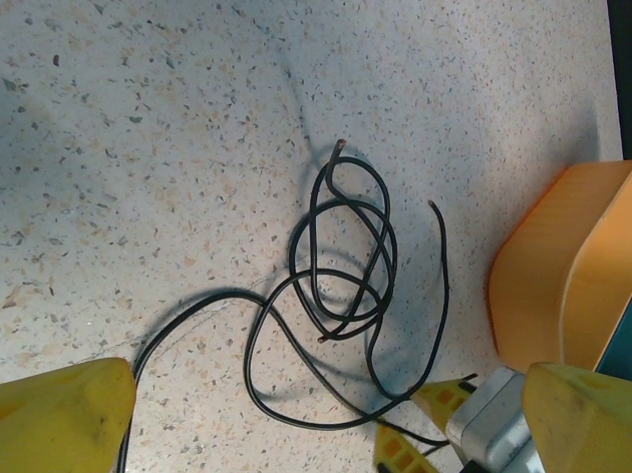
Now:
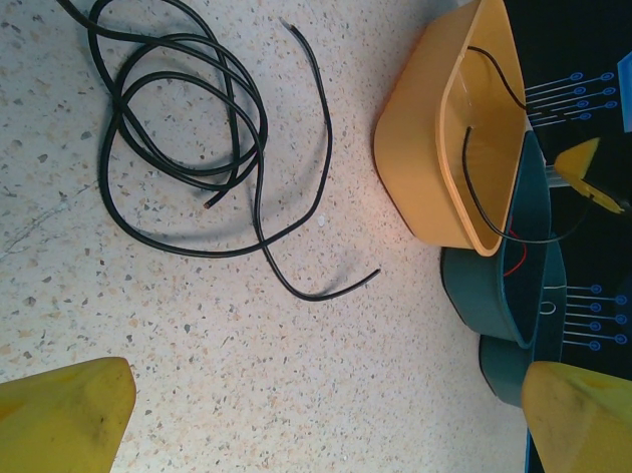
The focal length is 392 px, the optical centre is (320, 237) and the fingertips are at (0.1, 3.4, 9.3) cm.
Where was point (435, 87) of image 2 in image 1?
[570, 240]
